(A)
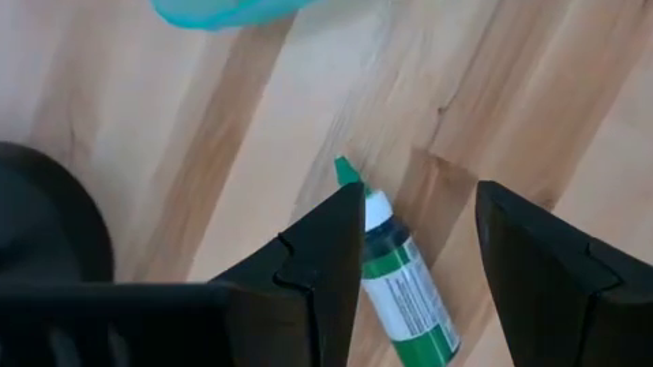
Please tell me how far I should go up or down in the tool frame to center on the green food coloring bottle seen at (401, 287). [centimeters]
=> 9.9 cm down.
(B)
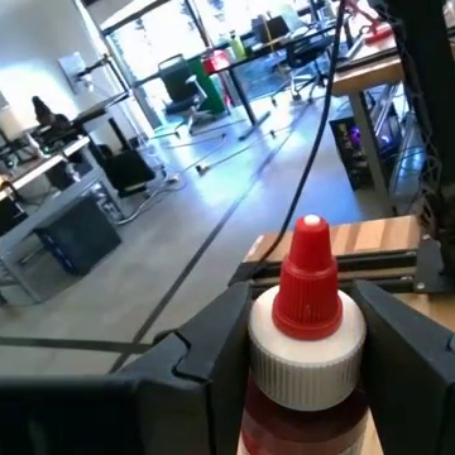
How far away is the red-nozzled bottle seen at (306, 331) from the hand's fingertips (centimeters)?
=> 2.4 cm.
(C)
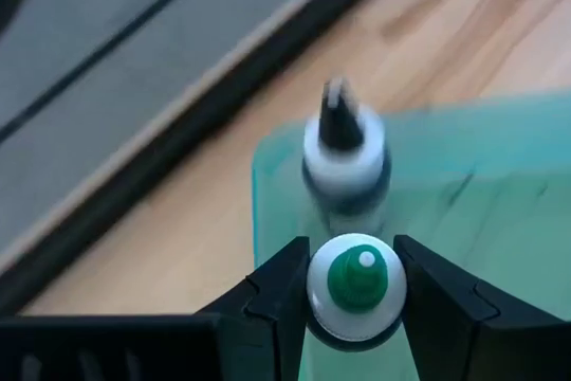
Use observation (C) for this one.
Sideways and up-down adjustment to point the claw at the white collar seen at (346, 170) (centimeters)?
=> 0.3 cm to the left, then 2.5 cm up.
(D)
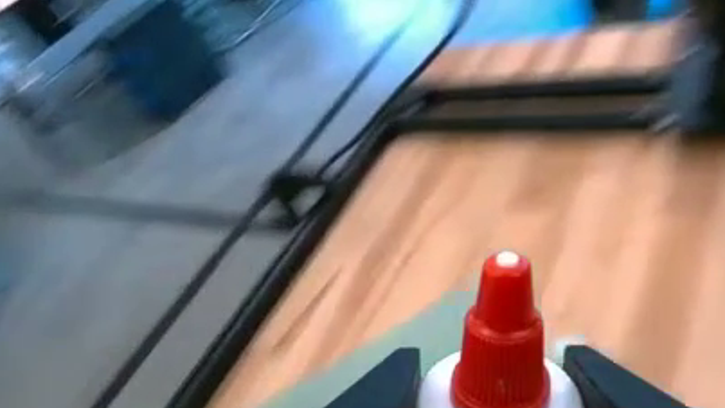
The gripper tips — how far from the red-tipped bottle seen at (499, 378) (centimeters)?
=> 2.6 cm.
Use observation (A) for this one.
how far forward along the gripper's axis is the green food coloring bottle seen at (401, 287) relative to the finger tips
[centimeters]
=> 8.8 cm.
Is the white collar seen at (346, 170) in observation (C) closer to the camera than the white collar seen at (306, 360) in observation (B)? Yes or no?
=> No.
